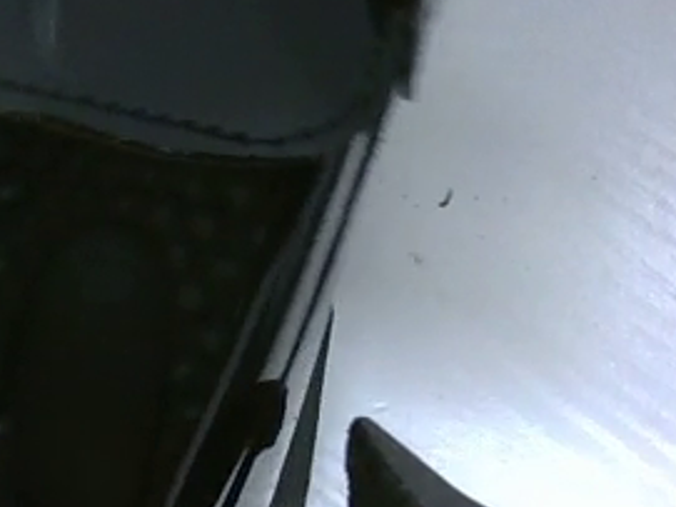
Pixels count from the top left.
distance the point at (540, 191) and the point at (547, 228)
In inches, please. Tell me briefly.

Going straight from the point at (540, 191) to the point at (547, 228) covers 0.3 inches.

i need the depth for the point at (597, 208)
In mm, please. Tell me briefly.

The range from the camera to the point at (597, 208) is 182 millimetres.

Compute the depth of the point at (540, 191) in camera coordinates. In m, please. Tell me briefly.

From the lens, the point at (540, 191) is about 0.183 metres away.

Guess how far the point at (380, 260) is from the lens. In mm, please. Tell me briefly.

The range from the camera to the point at (380, 260) is 191 millimetres.

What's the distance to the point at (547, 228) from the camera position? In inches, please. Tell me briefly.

In camera coordinates, the point at (547, 228) has a depth of 7.2 inches.

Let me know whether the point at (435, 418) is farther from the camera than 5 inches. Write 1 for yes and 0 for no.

1

